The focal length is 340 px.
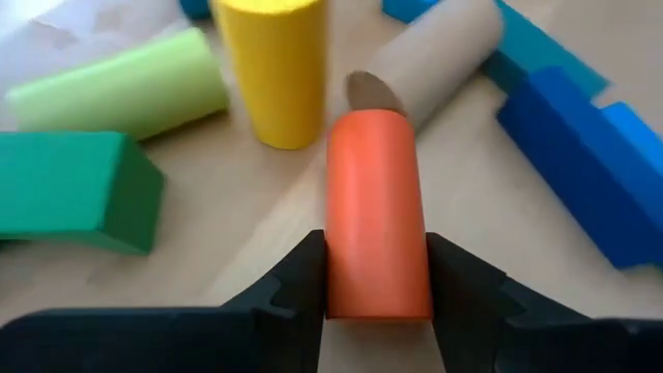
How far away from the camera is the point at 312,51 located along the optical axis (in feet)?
0.29

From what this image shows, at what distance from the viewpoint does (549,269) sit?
0.378ft

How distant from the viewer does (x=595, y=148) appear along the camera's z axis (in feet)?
0.35

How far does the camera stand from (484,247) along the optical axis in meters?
0.12

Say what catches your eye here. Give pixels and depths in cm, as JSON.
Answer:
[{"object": "plain wood cylinder", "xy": [435, 72], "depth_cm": 11.7}, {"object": "blue bar", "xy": [580, 155], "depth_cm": 11.1}, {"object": "orange cylinder", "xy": [375, 217], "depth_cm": 8.9}, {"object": "yellow cylinder", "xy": [280, 67], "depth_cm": 8.9}, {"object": "green block", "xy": [71, 192], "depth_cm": 8.6}]

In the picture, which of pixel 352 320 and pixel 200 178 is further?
pixel 200 178

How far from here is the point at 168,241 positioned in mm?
112

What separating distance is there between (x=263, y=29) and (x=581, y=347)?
0.270 feet

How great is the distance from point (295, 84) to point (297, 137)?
2.7cm

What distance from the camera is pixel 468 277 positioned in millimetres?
73

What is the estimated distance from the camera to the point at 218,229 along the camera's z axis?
11.5 centimetres

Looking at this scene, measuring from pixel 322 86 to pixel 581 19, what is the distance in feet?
0.49

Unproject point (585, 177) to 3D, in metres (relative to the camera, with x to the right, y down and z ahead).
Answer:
(0.086, -0.004, 0.113)

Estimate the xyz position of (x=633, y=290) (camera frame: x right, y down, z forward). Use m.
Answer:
(0.102, 0.034, 0.114)

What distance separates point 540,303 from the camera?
0.06 meters

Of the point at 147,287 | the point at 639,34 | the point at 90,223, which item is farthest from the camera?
the point at 639,34

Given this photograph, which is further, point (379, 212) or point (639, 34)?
point (639, 34)

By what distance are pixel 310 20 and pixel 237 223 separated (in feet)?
0.23
